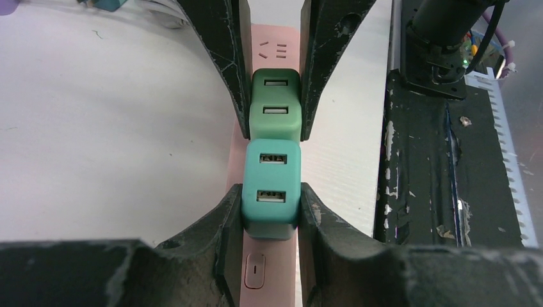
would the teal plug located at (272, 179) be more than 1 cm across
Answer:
yes
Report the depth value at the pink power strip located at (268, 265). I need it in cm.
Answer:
14.6 cm
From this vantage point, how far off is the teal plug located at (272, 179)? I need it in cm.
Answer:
12.1 cm
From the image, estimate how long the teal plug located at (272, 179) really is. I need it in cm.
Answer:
4.6 cm
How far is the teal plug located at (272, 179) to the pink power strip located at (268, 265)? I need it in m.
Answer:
0.054 m
